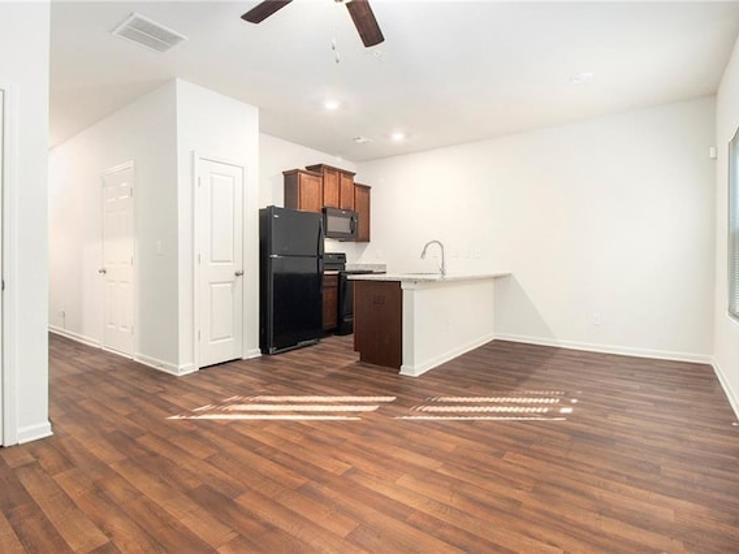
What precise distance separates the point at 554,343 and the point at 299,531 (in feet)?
14.5

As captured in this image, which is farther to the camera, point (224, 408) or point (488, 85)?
point (488, 85)

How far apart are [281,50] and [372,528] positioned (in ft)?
10.8

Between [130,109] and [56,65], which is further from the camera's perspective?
[130,109]

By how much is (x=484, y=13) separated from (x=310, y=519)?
123 inches

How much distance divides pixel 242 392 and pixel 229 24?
2.76 m

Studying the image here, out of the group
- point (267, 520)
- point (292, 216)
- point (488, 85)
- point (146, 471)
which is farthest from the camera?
point (292, 216)

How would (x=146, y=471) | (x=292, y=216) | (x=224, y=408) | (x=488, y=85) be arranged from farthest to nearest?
(x=292, y=216) > (x=488, y=85) > (x=224, y=408) > (x=146, y=471)

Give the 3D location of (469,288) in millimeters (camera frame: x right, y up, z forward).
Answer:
(1170, -132, 4812)

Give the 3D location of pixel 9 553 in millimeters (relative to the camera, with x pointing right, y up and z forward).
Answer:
(-1301, -999, 1408)

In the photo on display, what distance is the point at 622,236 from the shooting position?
4699 mm

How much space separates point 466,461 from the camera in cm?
216

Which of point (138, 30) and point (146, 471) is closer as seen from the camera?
point (146, 471)

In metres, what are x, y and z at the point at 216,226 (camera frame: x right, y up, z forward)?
(-1.56, 0.51, 4.04)

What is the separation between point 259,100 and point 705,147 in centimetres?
465

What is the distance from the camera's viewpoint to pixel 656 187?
14.8ft

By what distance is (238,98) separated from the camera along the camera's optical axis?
412 centimetres

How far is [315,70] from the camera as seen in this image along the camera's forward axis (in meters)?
3.52

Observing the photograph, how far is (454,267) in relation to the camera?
5.94 metres

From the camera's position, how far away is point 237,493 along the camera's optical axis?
1.81m

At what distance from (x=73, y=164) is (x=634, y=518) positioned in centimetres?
663

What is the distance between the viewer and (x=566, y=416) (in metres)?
2.80

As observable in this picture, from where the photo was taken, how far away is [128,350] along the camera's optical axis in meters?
4.29
